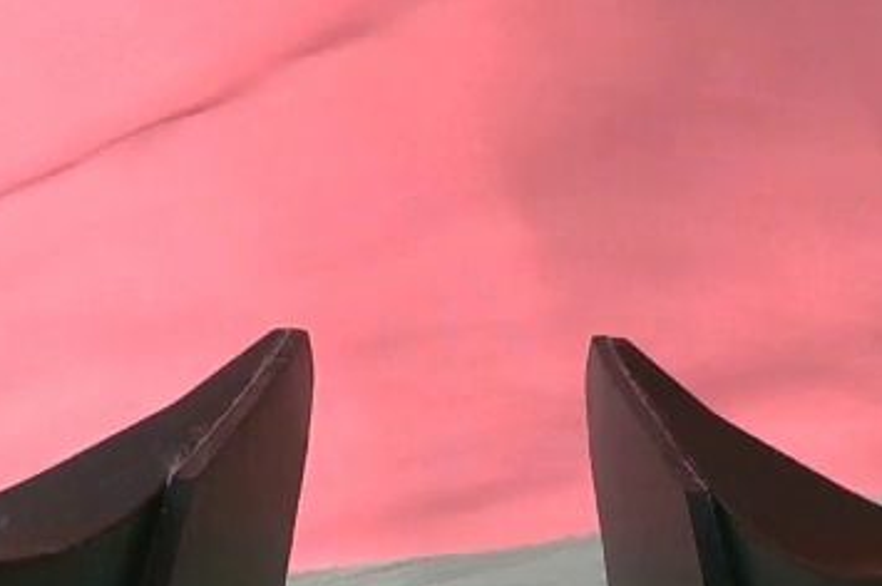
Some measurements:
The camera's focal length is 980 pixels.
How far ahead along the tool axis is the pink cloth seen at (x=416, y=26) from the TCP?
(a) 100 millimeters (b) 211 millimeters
(a)
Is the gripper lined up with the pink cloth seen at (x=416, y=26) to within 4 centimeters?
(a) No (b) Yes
(b)
